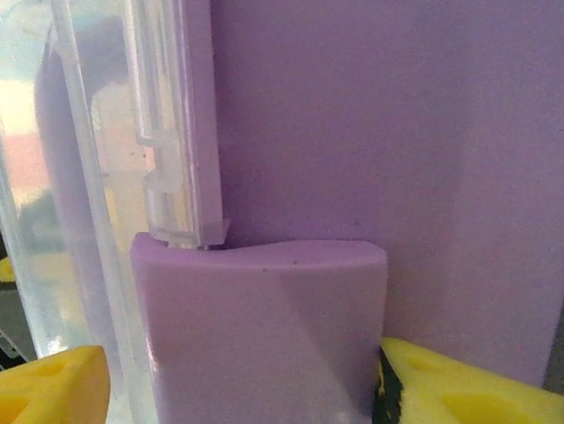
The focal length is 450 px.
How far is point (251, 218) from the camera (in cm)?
8.5
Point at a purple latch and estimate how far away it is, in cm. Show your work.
Location: (256, 345)
Endpoints: (149, 342), (377, 350)
Apparent span = √((377 - 149)² + (350 - 342)²) = 228 px
True span ≈ 4.3 cm
Depth = focal length · true span / apparent span = 450 · 4.3 / 228 = 8.5 cm
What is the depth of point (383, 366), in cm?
7.9
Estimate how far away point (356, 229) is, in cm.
8.3
